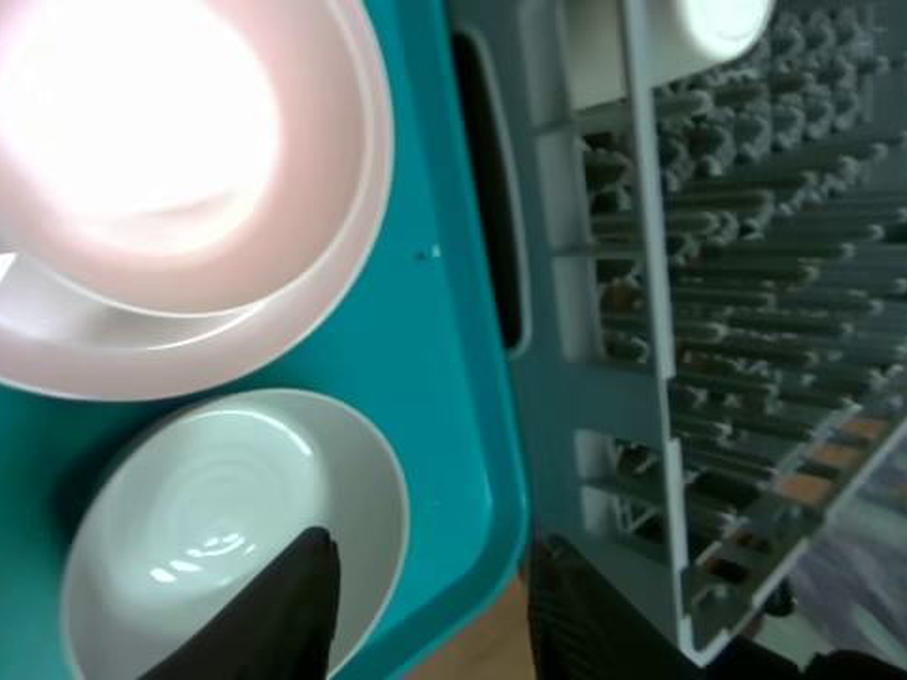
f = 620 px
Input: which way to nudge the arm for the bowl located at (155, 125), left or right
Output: left
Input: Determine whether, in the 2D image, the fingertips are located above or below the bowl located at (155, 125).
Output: below
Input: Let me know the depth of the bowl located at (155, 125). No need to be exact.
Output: 209 millimetres
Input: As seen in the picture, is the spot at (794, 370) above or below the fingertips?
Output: above
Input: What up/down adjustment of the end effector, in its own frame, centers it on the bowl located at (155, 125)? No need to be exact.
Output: 47 millimetres up
